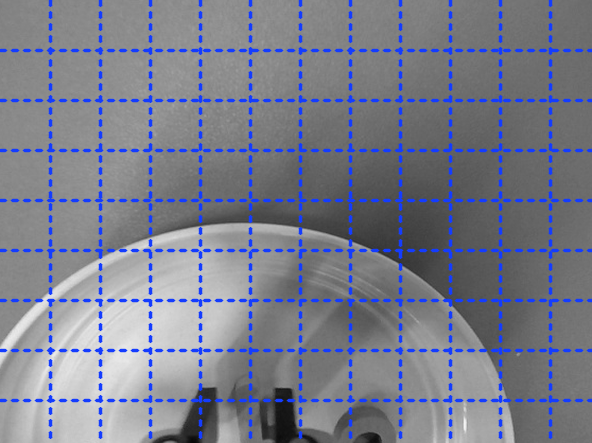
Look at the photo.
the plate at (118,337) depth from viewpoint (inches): 6.1
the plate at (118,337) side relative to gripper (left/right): left
